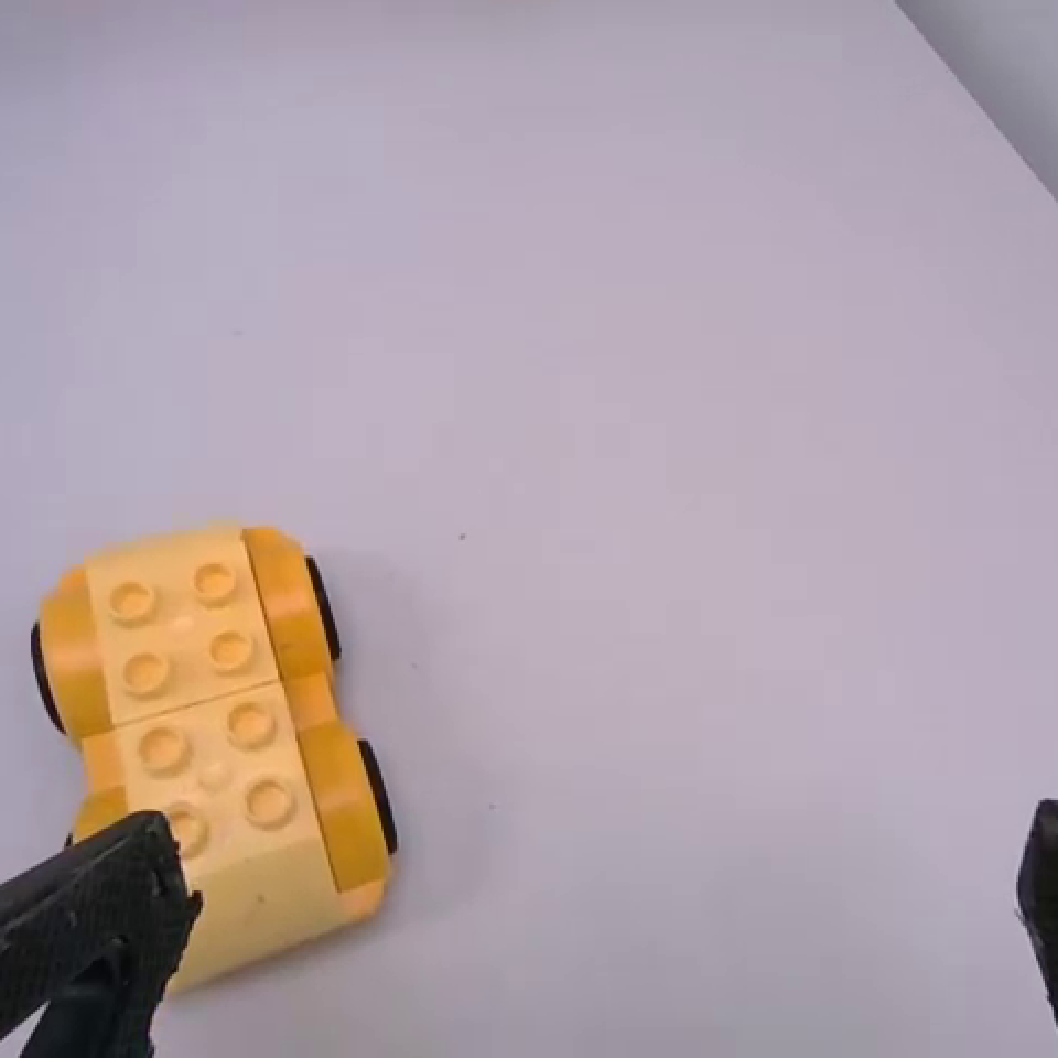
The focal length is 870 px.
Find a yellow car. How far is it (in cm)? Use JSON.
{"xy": [186, 649], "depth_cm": 17.4}
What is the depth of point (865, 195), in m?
0.368
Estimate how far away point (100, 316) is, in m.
0.254
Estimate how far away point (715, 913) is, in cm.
21.2
